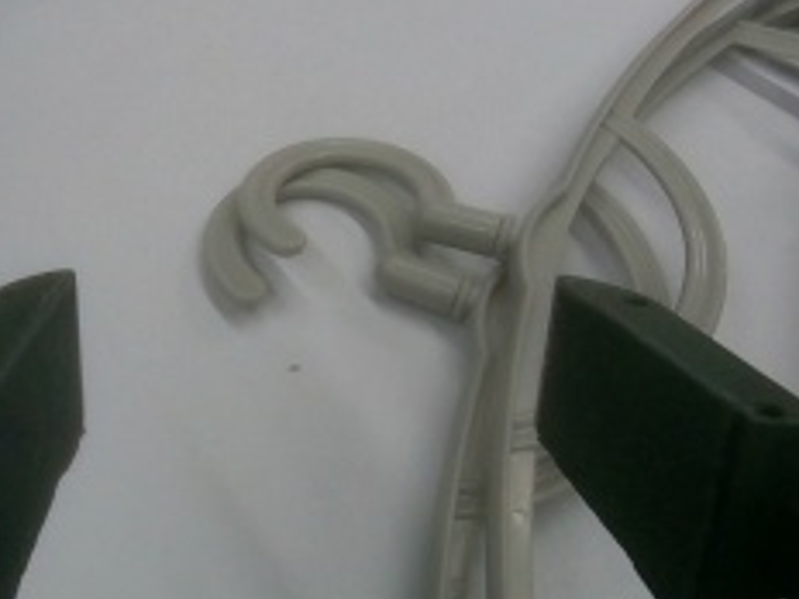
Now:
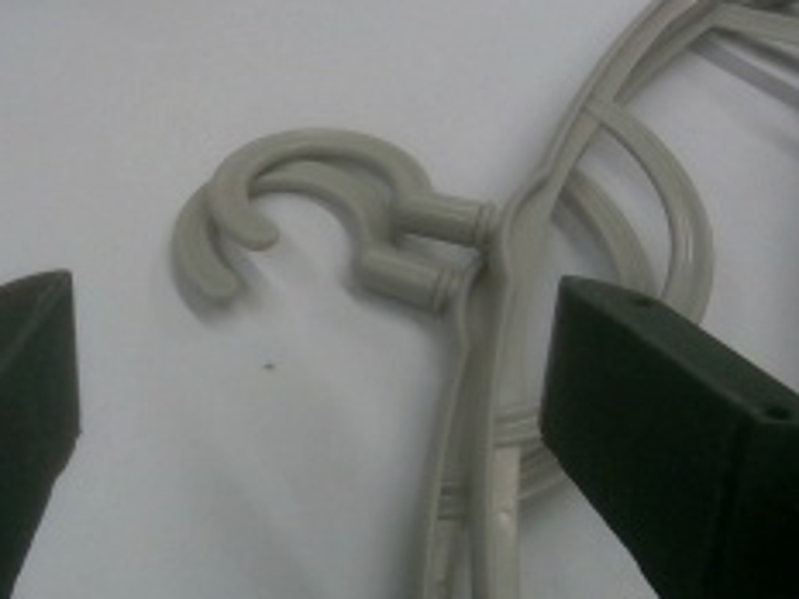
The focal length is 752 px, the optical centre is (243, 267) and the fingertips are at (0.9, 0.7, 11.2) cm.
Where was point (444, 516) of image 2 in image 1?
[461, 516]
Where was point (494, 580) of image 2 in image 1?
[507, 578]
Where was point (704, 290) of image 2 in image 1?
[717, 303]
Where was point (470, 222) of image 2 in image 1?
[491, 232]
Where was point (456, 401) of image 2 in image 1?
[475, 405]
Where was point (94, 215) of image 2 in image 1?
[124, 217]
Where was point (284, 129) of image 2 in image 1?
[311, 137]
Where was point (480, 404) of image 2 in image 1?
[498, 409]
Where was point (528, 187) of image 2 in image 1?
[548, 200]
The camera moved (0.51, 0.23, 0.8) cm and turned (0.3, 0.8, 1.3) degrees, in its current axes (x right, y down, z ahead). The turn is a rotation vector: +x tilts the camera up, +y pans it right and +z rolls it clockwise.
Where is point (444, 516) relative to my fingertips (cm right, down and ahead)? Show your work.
Same point in image 1: (461, 516)
Lens distortion: small
Without the rotation = (461, 516) rotated by (-0.3, -0.8, -1.3) degrees = (456, 514)
Shift in x = 456 - 444 = 12 px
Pixels from centre = 456 - 243 = 213 px
Depth = (focal length * move right - pixels from centre * move ahead) / shift = (752 * 0.51 - 213 * 0.8) / 12 = (383.52 - 170.4) / 12 = 213.12 / 12 = 17.8 cm
Right of the camera = (x - centre x) * depth / focal length = (444 - 243) * 17.8 / 752 = 4.8 cm
Down from the camera = (y - centre y) * depth / focal length = (516 - 267) * 17.8 / 752 = 5.9 cm
Offset = (right, down, depth) - fingertips = (4.8, 5.9, 17.8) - (0.9, 0.7, 11.2) = (3.9, 5.2, 6.6) cm
Is that point where the fingertips would close? no
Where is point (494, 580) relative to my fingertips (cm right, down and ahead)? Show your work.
Same point in image 1: (507, 578)
Lens distortion: small, but there's too little parallax to triangulate reliably
Estimated depth ≈ 15.4 cm
Right of the camera = (x - centre x) * depth / focal length = (494 - 243) * 15.4 / 752 = 5.1 cm
Down from the camera = (y - centre y) * depth / focal length = (580 - 267) * 15.4 / 752 = 6.4 cm
Offset = (right, down, depth) - fingertips = (5.1, 6.4, 15.4) - (0.9, 0.7, 11.2) = (4.2, 5.7, 4.2) cm
Is that point where the fingertips would close? no
